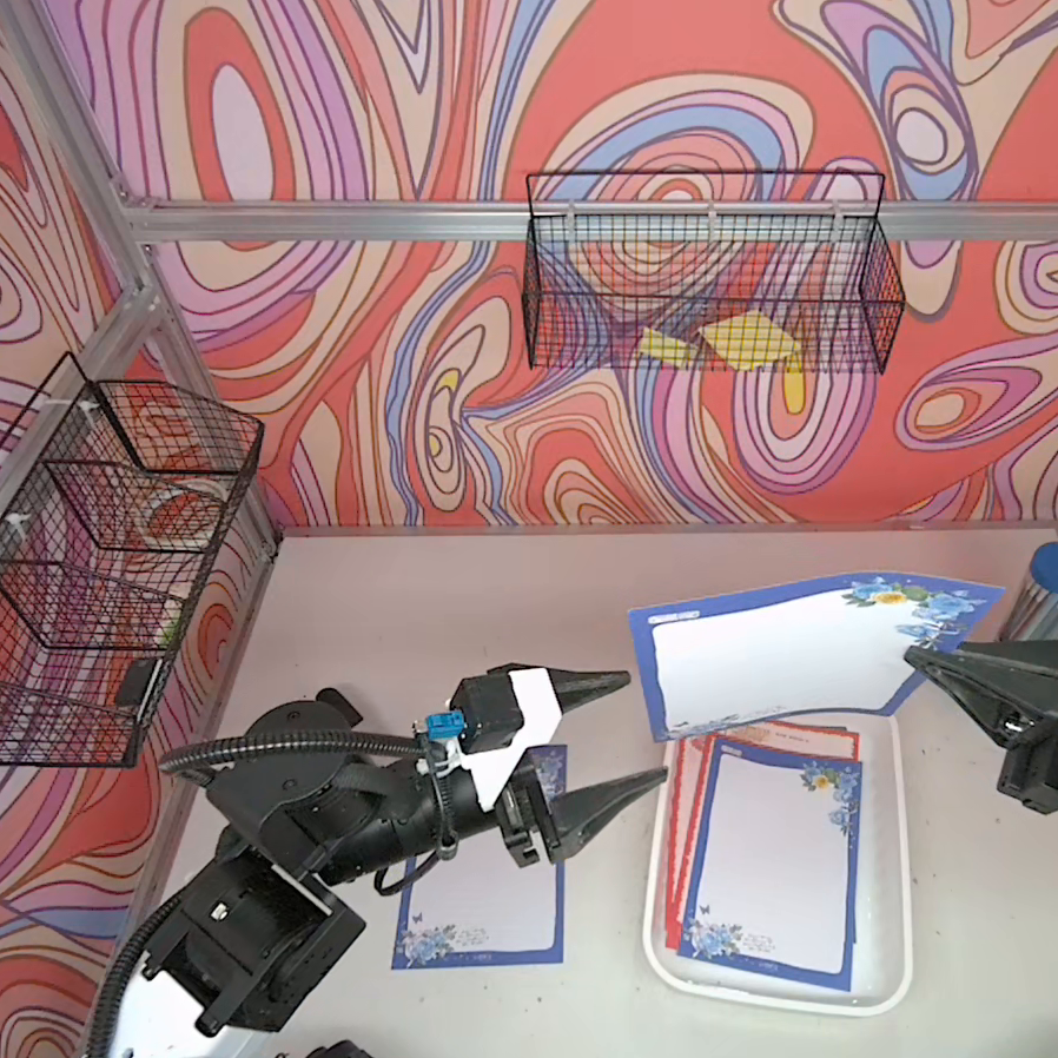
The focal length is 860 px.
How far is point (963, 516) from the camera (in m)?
1.275
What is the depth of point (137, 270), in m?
0.936
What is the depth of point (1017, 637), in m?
0.990
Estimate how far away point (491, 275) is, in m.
0.982
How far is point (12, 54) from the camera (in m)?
0.766
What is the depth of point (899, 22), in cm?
80.4
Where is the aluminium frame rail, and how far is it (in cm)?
(145, 219), 89.0 cm
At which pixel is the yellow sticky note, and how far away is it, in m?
(746, 339), 0.926 m
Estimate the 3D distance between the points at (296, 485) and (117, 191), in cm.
42.4
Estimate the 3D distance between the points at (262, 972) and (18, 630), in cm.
46.9
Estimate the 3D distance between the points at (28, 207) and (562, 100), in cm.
50.5
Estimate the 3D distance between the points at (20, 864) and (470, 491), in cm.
67.3
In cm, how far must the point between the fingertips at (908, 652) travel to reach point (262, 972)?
37.7
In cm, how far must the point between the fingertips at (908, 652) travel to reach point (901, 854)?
44.5
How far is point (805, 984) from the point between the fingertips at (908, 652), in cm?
48.2
